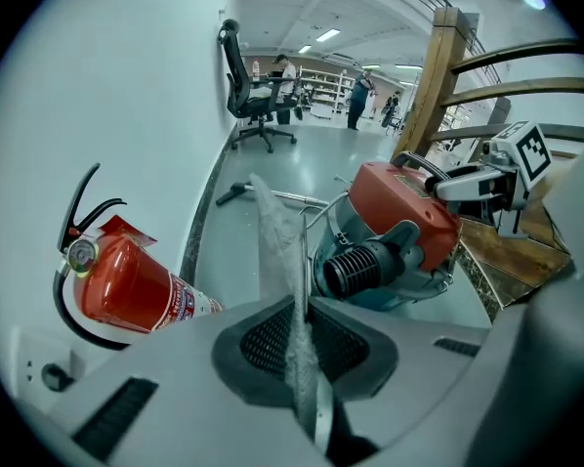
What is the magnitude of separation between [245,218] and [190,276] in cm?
35.5

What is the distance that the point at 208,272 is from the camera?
1.684 ft

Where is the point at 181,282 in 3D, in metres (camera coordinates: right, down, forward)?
(-0.211, 0.095, 0.238)

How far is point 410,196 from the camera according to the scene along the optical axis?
0.516ft

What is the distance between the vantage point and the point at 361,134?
7.457 feet

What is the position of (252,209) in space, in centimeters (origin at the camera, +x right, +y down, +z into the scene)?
(-20.3, -12.2, 73.5)

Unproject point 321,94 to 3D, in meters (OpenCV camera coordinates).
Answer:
(1.024, -5.035, 3.983)

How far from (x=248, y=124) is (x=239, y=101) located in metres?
0.523

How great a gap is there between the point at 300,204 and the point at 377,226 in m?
0.601

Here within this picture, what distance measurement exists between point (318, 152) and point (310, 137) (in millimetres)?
546

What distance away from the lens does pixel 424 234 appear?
144 mm

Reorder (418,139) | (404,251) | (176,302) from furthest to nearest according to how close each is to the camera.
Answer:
(418,139) > (176,302) > (404,251)

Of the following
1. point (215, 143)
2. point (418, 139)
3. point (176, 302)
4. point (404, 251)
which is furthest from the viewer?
point (215, 143)

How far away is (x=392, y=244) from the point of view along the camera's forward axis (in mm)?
156

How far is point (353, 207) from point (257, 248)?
45.2 cm

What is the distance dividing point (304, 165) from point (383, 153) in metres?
1.364

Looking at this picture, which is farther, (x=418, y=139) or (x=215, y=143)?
(x=215, y=143)

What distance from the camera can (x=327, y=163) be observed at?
3.899 feet

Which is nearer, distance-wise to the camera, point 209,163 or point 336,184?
point 209,163

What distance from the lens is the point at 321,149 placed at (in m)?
1.392

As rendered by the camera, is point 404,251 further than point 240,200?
No

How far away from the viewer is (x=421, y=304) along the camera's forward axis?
45.3cm

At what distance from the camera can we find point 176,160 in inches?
16.60
